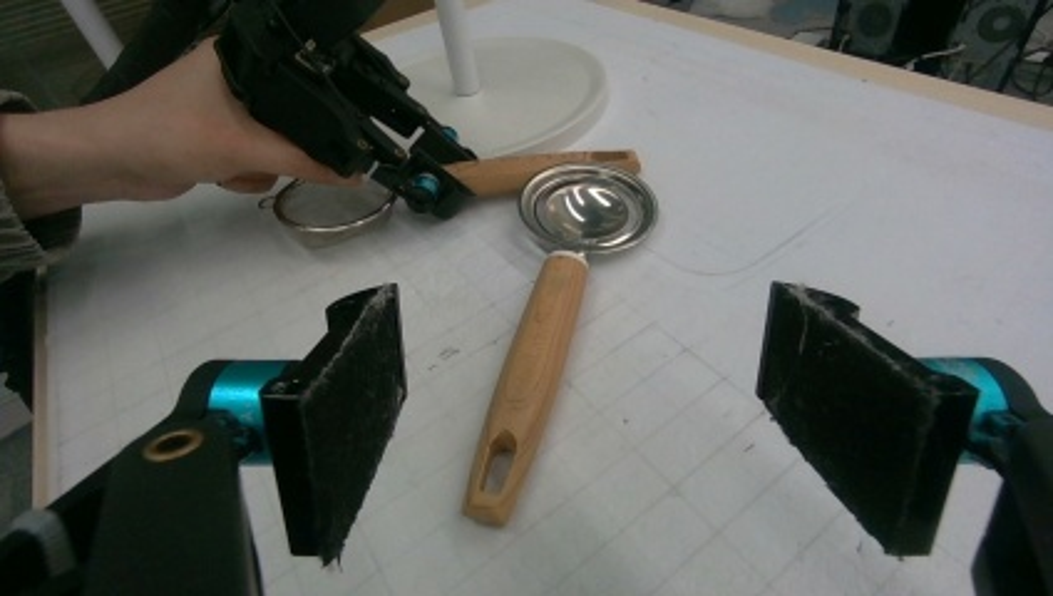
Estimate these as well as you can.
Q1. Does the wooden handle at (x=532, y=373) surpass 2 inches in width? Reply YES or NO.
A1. NO

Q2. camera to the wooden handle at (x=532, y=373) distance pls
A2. ~7.9 inches

